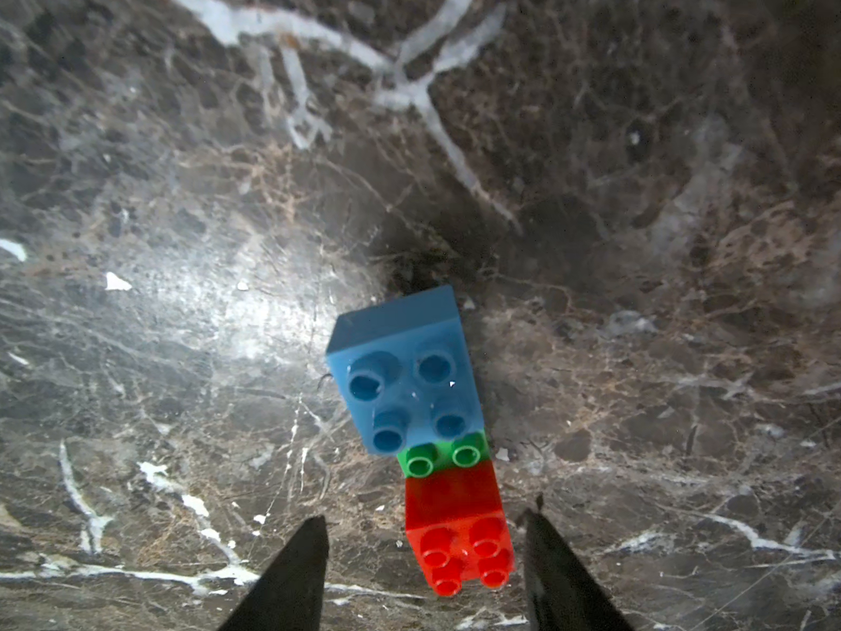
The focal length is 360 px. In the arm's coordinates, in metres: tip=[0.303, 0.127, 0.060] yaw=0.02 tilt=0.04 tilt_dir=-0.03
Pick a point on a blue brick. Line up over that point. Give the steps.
Blue brick: at (405, 373)
Going straight down, the gripper lands at: (417, 455)
Error right in the image ≈ -0.003 m
Error up in the image ≈ 0.041 m
Image right, in the arm's axes = (cos(yaw), sin(yaw)) = (cos(0.02), sin(0.02)) = (1.000, 0.020)
Image up, in the arm's axes = (-sin(yaw), cos(yaw)) = (-0.020, 1.000)
Move = error right · image right + error up · image up = -0.003 · (1.000, 0.020) + 0.041 · (-0.020, 1.000) = (-0.004, 0.041) m
New position = tip + move = (0.303, 0.127) + (-0.004, 0.041) = (0.299, 0.168) m
Distance to move = √((-0.004)² + 0.041²) = 0.041 m
Lined up already (within 0.02 m)? 0.041 ≥ 0.02, so no
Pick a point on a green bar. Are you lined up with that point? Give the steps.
Green bar: at (443, 454)
Going straight down, the gripper lands at: (417, 455)
Error right in the image ≈ 0.009 m
Error up in the image ≈ -0.002 m
Image right, in the arm's axes = (cos(yaw), sin(yaw)) = (cos(0.02), sin(0.02)) = (1.000, 0.020)
Image up, in the arm's axes = (-sin(yaw), cos(yaw)) = (-0.020, 1.000)
Move = error right · image right + error up · image up = 0.009 · (1.000, 0.020) + (-0.002) · (-0.020, 1.000) = (0.009, -0.002) m
New position = tip + move = (0.303, 0.127) + (0.009, -0.002) = (0.312, 0.125) m
Distance to move = √(0.009² + (-0.002)²) = 0.009 m
Lined up (within 0.02 m)? 0.009 < 0.02, so yes
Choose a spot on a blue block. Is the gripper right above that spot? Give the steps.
Blue block: at (427, 422)
Going straight down, the gripper lands at: (417, 455)
Error right in the image ≈ 0.002 m
Error up in the image ≈ 0.028 m
Image right, in the arm's axes = (cos(yaw), sin(yaw)) = (cos(0.02), sin(0.02)) = (1.000, 0.020)
Image up, in the arm's axes = (-sin(yaw), cos(yaw)) = (-0.020, 1.000)
Move = error right · image right + error up · image up = 0.002 · (1.000, 0.020) + 0.028 · (-0.020, 1.000) = (0.001, 0.028) m
New position = tip + move = (0.303, 0.127) + (0.001, 0.028) = (0.304, 0.155) m
Distance to move = √(0.001² + 0.028²) = 0.028 m
Lined up (within 0.02 m)? 0.028 ≥ 0.02, so no
